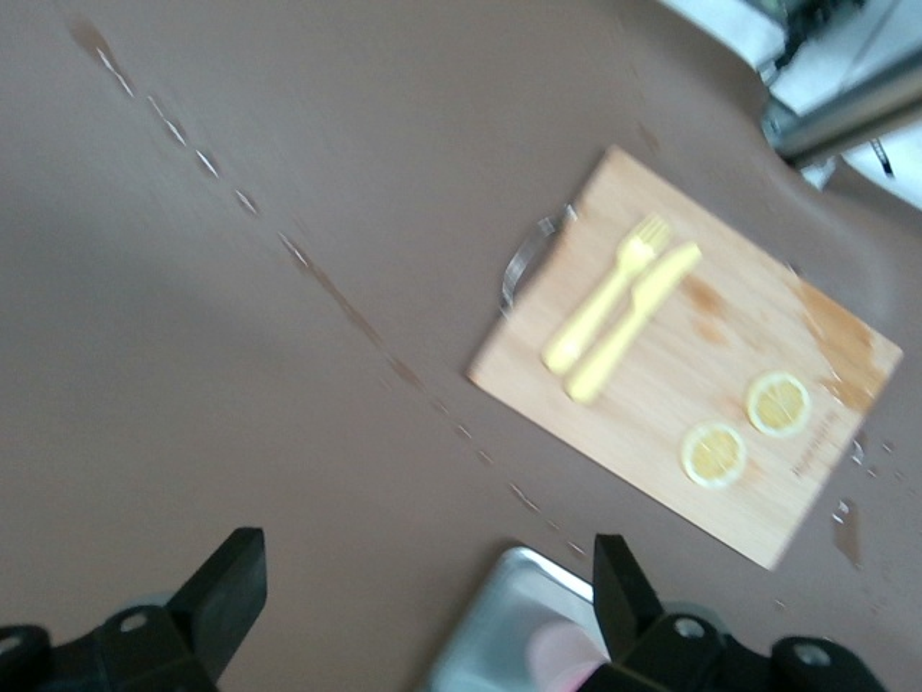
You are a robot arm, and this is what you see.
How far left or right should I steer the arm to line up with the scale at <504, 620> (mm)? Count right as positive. 43
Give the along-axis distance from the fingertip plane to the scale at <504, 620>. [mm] 289
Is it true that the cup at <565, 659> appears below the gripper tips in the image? yes
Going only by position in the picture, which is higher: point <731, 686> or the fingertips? the fingertips
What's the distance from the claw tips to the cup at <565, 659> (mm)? 312
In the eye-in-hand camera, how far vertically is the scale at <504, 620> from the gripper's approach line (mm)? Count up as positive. -190
